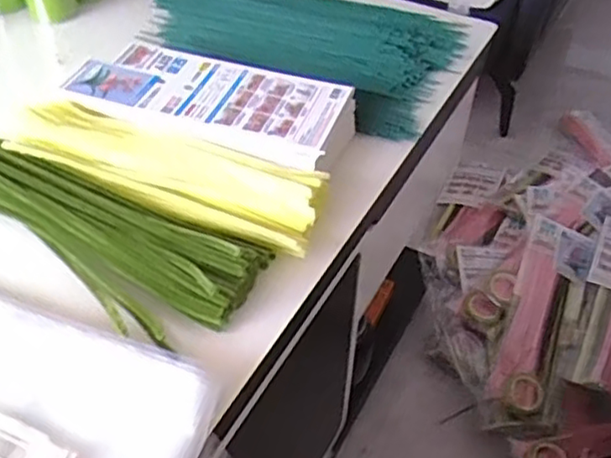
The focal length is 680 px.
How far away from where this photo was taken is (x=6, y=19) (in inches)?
35.22

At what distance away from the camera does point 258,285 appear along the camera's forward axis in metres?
0.55

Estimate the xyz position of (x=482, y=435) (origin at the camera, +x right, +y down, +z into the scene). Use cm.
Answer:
(26.9, 31.5, 102.8)

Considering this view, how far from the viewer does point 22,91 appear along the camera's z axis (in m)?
0.77

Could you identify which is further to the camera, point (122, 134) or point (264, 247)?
point (122, 134)

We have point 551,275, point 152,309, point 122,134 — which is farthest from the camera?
point 551,275

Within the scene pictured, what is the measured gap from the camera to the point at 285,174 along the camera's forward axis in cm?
59.9

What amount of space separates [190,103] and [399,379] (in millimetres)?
681

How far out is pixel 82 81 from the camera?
0.69 meters

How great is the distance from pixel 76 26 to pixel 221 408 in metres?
0.61

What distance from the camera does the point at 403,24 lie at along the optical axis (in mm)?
866

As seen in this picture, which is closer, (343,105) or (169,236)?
(169,236)

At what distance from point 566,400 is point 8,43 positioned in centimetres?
93.3

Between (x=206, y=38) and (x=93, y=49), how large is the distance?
14.1 centimetres

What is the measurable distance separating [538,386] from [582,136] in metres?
0.82

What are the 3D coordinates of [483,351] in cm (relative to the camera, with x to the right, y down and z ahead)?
(29.4, 20.1, 111.3)

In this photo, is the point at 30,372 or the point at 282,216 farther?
the point at 282,216

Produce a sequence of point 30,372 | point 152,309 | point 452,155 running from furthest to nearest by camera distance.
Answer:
point 452,155
point 152,309
point 30,372

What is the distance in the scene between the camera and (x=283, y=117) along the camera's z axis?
651 millimetres

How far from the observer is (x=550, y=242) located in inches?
46.61

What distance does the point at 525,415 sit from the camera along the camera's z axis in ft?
3.30

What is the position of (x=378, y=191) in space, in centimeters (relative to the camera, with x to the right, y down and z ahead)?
(7.2, -3.7, 66.8)

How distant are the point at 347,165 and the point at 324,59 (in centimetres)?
21.4
